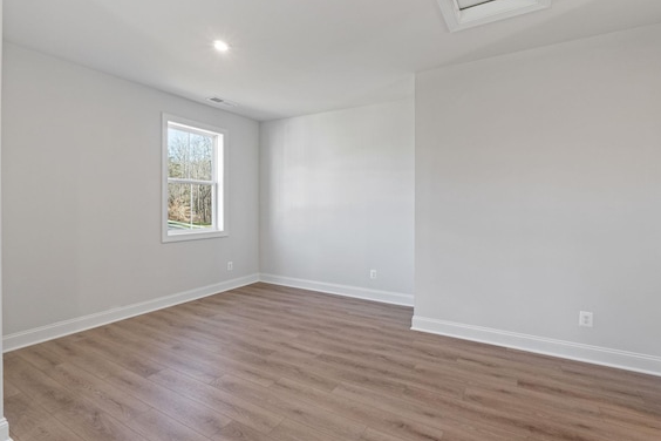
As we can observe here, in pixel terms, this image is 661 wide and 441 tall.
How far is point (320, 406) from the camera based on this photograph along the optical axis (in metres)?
2.06

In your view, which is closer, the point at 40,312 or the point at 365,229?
the point at 40,312

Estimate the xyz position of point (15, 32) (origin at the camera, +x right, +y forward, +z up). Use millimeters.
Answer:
(-2490, 2710, 1495)

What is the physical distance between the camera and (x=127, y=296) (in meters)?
3.77

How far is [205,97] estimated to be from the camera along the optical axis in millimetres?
4263

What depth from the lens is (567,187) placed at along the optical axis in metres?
2.60

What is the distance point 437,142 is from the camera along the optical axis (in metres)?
3.16

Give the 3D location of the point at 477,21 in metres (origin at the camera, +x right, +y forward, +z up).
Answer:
(1.08, 2.33, 1.45)

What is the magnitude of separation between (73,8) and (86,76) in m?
1.22

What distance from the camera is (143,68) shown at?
11.0 feet

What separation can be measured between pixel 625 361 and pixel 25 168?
5225mm

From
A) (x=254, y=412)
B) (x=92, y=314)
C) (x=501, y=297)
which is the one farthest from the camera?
(x=92, y=314)

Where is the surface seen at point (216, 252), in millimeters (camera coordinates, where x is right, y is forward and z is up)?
(-1644, 4836, -465)

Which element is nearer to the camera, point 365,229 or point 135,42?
point 135,42

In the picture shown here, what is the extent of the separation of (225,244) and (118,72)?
249 cm

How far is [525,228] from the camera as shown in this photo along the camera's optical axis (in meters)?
2.78

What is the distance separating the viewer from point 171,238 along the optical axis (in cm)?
422

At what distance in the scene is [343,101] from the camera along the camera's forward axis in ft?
14.1

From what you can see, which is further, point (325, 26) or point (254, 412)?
point (325, 26)

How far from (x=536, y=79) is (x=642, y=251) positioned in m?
1.60

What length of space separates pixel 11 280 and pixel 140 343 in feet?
3.87

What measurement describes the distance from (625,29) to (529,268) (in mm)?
1974

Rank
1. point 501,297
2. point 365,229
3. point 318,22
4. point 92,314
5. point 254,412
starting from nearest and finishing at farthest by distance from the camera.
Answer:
point 254,412 → point 318,22 → point 501,297 → point 92,314 → point 365,229
